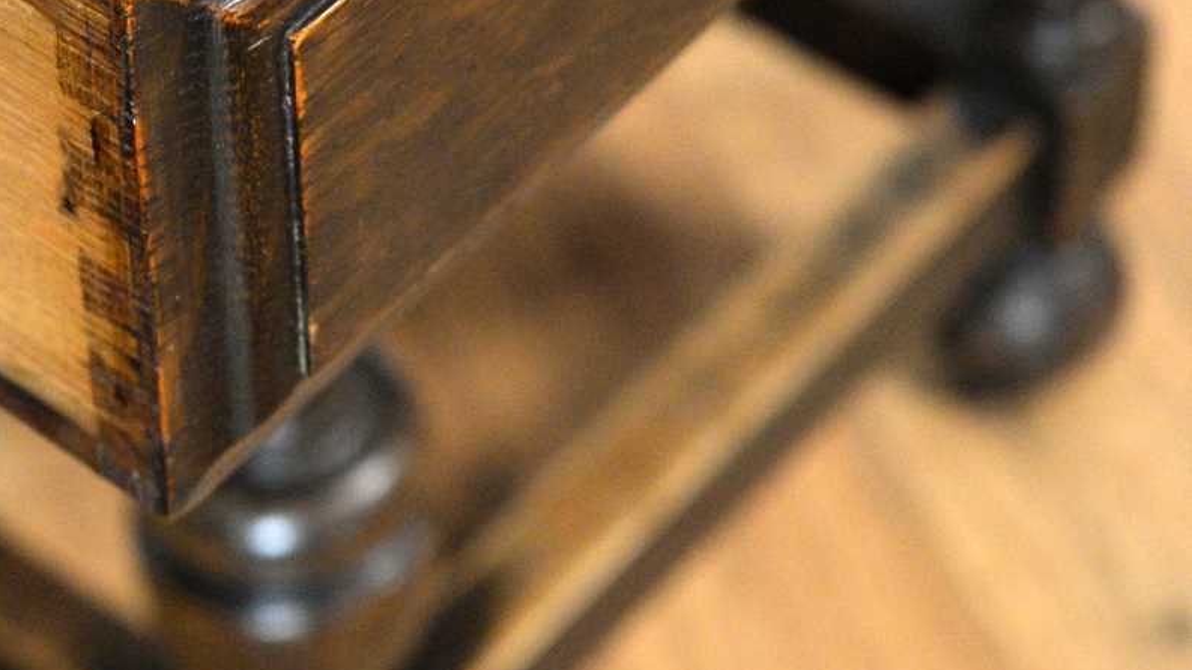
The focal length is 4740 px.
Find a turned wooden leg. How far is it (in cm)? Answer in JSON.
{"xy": [302, 562], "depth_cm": 104.8}
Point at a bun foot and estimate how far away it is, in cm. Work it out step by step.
Pixel: (1033, 314)
Opposite edges: (949, 377), (1114, 250)
Apparent size = sqrt((1114 - 949)**2 + (377 - 250)**2) = 208 px
Physical size ~ 5.8 cm
Distance from the camera = focal length * physical size / apparent size = 4740 * 5.8 / 208 = 132.2 cm
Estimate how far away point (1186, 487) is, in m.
1.316
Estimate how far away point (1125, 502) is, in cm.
131.5
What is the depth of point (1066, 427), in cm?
133.7
